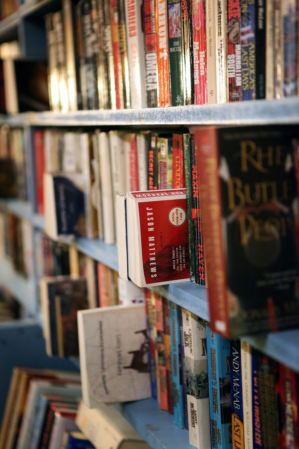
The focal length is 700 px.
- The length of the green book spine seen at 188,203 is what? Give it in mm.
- Probably 168 mm.
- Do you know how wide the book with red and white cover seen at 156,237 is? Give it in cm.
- About 10.6 cm, judging by the image.
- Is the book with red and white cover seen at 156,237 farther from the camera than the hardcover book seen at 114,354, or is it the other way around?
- The hardcover book is the farther one.
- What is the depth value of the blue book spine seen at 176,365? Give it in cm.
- I'd say 89.1 cm.
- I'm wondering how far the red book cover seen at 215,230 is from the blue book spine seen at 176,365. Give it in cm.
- It comes to 29.5 cm.
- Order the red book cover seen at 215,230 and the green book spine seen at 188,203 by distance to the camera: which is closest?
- Looks like the red book cover.
